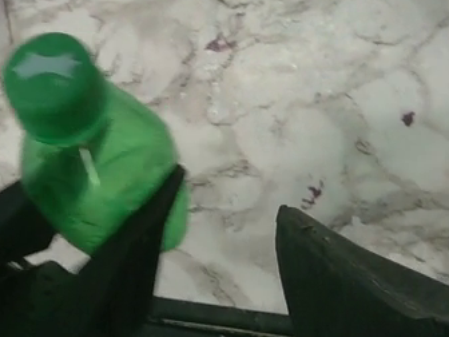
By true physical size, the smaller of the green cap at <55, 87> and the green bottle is the green cap.
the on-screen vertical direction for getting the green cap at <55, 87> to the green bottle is down
